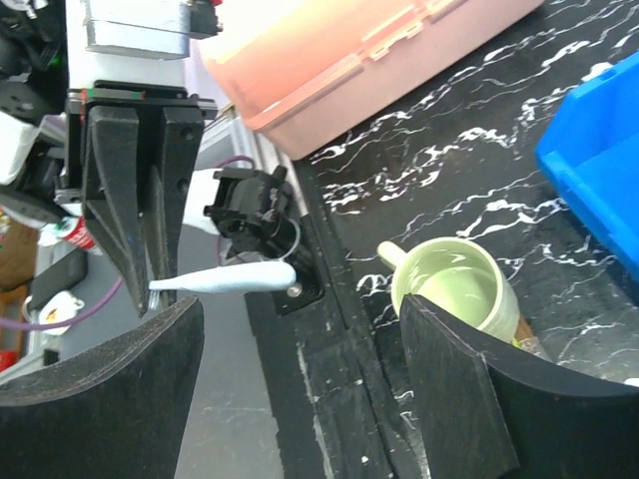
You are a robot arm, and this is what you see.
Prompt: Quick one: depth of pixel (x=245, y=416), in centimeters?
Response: 52.2 centimeters.

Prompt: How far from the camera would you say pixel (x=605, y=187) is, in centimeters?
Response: 44.5 centimeters.

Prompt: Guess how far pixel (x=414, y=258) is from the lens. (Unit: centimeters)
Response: 39.2 centimeters.

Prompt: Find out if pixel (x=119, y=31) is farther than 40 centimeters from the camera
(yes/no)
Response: No.

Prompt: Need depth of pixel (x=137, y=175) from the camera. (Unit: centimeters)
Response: 24.5 centimeters.

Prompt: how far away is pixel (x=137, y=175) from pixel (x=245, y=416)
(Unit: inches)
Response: 14.8 inches.

